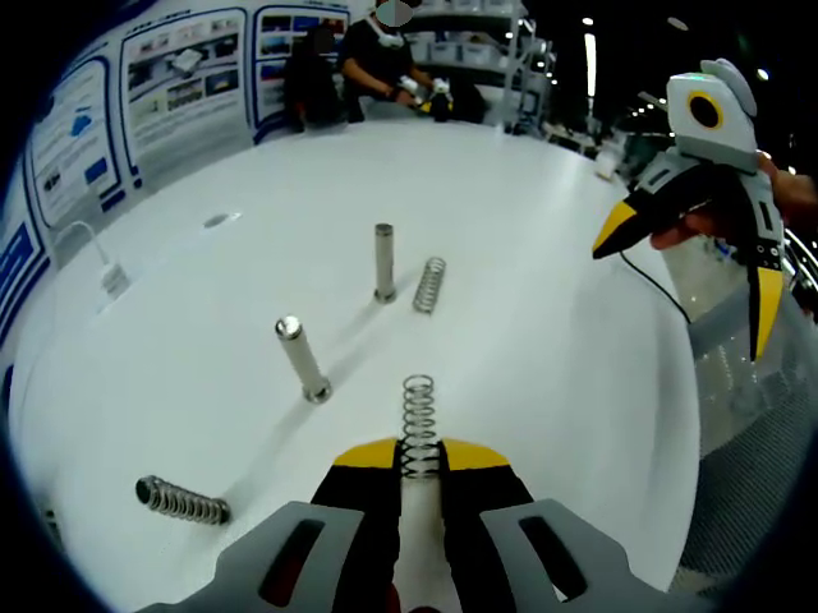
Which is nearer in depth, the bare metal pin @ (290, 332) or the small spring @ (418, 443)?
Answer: The bare metal pin
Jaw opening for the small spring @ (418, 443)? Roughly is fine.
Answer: About 16 millimetres
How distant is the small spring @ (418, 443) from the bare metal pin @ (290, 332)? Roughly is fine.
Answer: About 80 millimetres
